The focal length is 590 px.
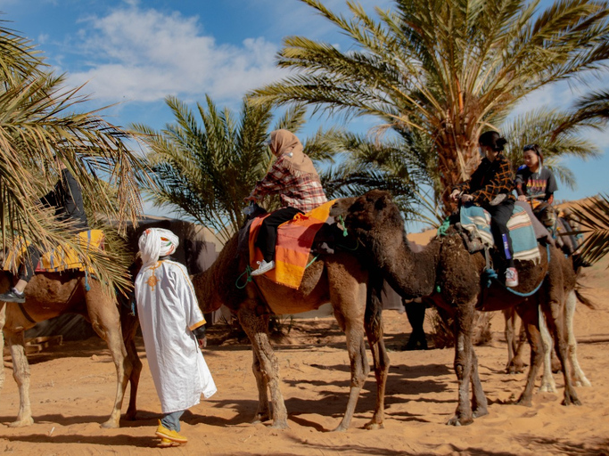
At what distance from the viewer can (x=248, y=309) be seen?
20.2ft

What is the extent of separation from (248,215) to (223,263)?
59 cm

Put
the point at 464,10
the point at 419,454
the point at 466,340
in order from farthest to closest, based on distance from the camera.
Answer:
the point at 464,10 > the point at 466,340 > the point at 419,454

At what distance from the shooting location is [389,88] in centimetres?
1164

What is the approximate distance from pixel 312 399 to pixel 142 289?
124 inches

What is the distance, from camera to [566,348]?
6.58 m

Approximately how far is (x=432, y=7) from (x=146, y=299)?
7.49 metres

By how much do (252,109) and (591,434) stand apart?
962 centimetres

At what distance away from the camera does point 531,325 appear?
6.97 m

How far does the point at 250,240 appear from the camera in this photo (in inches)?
233

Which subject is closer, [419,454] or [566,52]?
[419,454]

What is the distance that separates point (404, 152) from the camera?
1357cm

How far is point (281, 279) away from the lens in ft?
18.6

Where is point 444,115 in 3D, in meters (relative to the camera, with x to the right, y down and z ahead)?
(2.62, -2.11, 11.03)

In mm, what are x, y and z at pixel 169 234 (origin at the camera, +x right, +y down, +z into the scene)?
(-1216, 60, 5263)

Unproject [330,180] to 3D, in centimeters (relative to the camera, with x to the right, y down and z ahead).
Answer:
(59, -108, 1332)

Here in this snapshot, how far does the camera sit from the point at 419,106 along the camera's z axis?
436 inches

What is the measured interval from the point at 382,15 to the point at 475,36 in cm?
197

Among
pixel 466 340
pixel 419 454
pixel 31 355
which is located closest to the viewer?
pixel 419 454

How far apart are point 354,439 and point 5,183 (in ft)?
11.6

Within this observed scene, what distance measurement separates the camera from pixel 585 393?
680cm

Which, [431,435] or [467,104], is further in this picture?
[467,104]

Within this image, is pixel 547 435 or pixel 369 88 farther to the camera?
pixel 369 88
